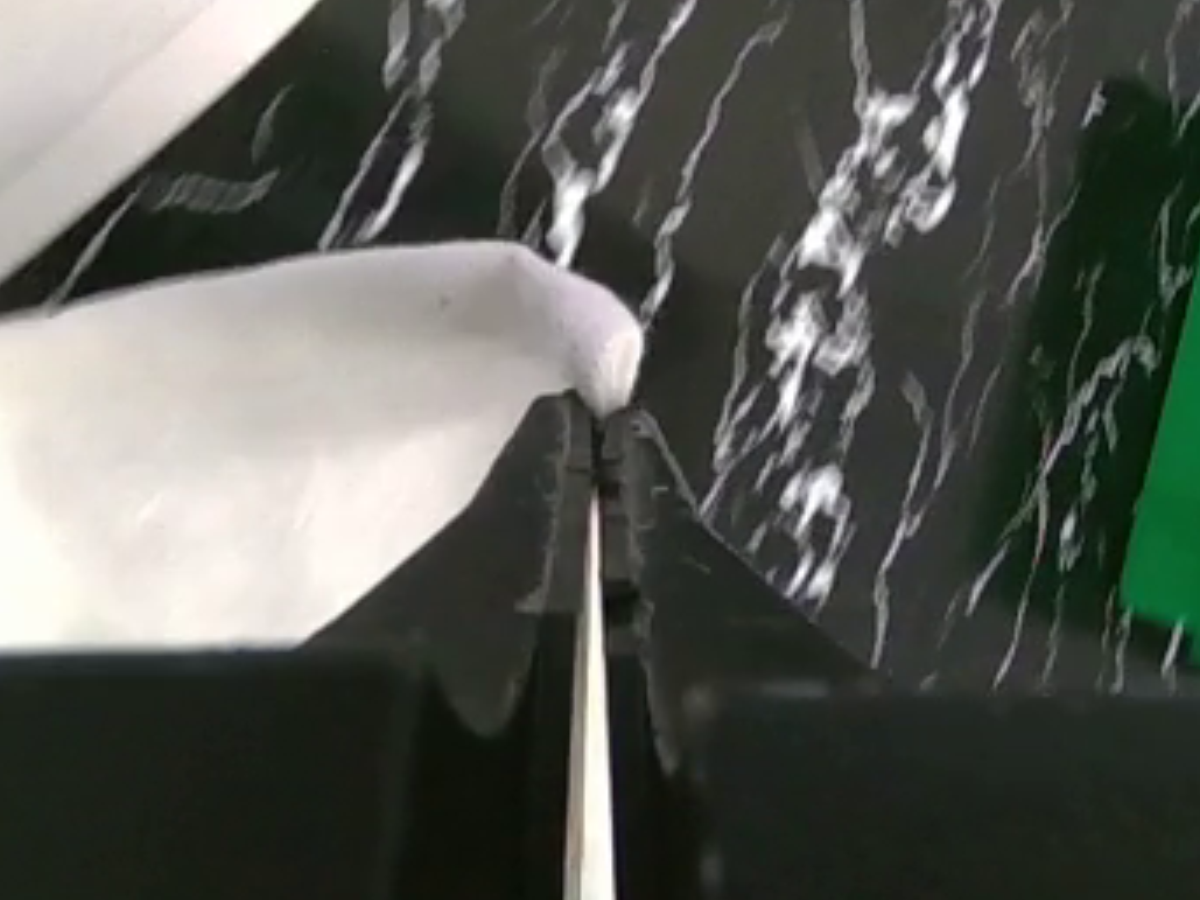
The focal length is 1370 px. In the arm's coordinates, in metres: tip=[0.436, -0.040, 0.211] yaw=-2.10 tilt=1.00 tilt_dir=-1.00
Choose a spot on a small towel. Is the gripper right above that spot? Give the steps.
Small towel: at (197, 460)
Going straight down, the gripper lands at: (93, 325)
Error right in the picture: about 0.006 m
Error up in the picture: about -0.024 m
Picture right, in the arm's axes = (cos(yaw), sin(yaw)) = (cos(-2.10), sin(-2.10)) = (-0.505, -0.863)
Picture up, in the arm's axes = (-sin(yaw), cos(yaw)) = (0.863, -0.505)
Move = error right * picture right + error up * picture up = 0.006 * (-0.505, -0.863) + (-0.024) * (0.863, -0.505) = (-0.024, 0.007) m
Goal = tip + move = (0.436, -0.040) + (-0.024, 0.007) = (0.412, -0.033) m
Length of the move = sqrt((-0.024)^2 + 0.007^2) = 0.025 m
Lined up (within 0.02 m)? 0.025 >= 0.02, so no
